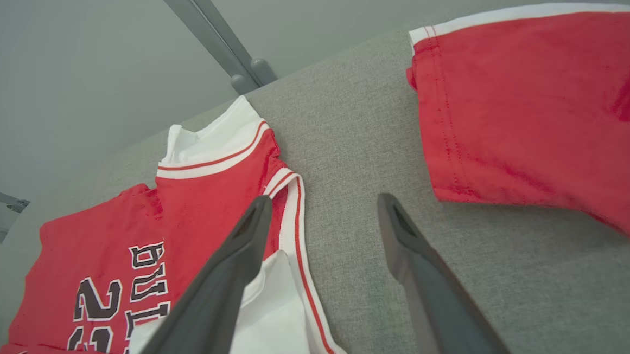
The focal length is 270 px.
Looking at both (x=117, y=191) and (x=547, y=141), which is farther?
(x=117, y=191)

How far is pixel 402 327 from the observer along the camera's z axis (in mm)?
157

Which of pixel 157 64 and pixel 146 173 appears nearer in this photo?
pixel 146 173

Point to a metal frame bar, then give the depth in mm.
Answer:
(211, 36), 556 mm

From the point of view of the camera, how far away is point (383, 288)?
17.0cm

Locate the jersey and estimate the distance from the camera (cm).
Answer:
(194, 203), 26.2 cm

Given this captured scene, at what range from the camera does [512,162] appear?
0.132m

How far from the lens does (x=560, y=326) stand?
5.07 inches

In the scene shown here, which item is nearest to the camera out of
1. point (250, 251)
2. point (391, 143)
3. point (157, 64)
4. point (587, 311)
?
point (250, 251)

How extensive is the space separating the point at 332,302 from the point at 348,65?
227 millimetres

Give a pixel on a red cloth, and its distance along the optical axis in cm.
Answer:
[536,106], 14.1 cm

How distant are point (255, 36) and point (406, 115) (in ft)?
1.581

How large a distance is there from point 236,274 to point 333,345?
12.1 centimetres

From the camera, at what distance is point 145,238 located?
27.2cm

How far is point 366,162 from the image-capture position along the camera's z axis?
0.706 ft

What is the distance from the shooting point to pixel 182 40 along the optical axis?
55.5 cm

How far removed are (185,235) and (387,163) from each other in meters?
0.192

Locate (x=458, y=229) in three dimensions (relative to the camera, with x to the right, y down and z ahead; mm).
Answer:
(90, 32, 166)

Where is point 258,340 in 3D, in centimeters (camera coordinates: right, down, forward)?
(-3.7, 10.7, 17.3)

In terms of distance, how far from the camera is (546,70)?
153 millimetres
